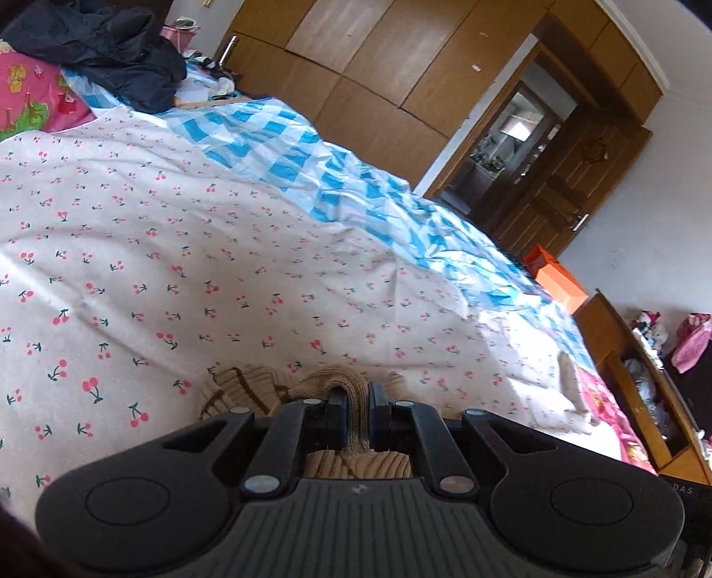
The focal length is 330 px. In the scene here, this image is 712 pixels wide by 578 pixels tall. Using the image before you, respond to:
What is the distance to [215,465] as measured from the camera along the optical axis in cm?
6.3

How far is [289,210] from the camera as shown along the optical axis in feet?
1.622

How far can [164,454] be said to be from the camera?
0.202ft

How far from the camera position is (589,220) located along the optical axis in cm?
203.7

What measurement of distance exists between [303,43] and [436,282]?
6.250 feet

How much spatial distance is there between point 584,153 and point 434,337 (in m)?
2.862

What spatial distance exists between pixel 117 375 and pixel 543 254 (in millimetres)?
1334

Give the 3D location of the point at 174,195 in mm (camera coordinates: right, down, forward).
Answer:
(-234, -144, 357)

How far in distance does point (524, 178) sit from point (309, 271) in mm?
3195

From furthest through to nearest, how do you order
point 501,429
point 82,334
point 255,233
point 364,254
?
1. point 364,254
2. point 255,233
3. point 82,334
4. point 501,429

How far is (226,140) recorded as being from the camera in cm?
56.8

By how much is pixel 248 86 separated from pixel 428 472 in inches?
89.57

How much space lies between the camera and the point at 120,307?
209 millimetres

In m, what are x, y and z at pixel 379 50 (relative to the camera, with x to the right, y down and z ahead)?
(0.126, -1.570, 1.563)

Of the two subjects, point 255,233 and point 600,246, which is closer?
point 255,233

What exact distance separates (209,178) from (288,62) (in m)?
1.804

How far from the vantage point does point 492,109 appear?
2267mm

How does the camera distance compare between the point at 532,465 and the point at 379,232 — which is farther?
the point at 379,232

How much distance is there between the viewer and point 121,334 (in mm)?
196

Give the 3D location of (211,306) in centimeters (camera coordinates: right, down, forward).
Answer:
(-13.0, -0.2, 27.2)

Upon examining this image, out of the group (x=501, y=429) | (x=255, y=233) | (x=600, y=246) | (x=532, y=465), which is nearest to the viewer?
(x=532, y=465)

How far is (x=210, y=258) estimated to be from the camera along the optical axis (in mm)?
309

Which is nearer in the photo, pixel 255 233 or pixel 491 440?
pixel 491 440
